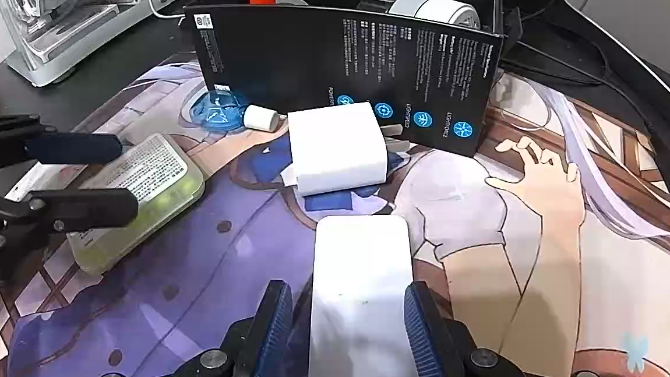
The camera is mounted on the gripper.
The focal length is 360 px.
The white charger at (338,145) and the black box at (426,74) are 2.1 inches apart.
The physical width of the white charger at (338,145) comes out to 1.6 inches.
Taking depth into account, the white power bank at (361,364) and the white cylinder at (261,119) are 5.6 inches apart.
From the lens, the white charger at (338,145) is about 6.2 inches away.
